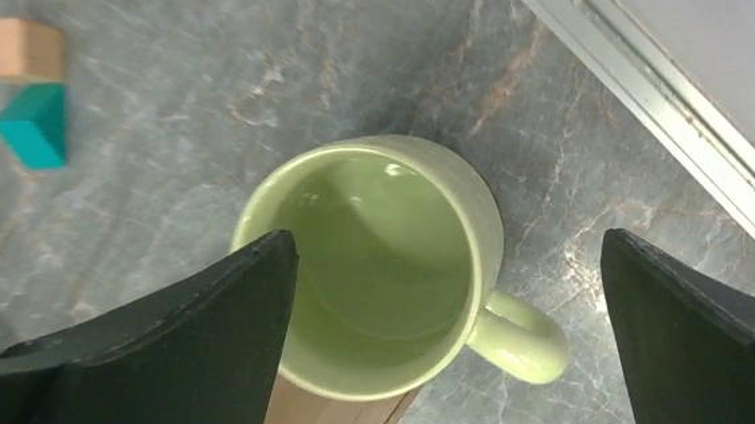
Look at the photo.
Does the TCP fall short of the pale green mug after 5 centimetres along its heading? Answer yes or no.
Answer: yes
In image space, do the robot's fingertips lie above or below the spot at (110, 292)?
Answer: above
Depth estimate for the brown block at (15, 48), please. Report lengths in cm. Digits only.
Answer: 30.4
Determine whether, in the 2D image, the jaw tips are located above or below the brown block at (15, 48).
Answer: below
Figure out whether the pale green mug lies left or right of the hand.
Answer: left
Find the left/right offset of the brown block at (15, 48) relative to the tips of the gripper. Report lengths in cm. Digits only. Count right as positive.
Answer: -23.0
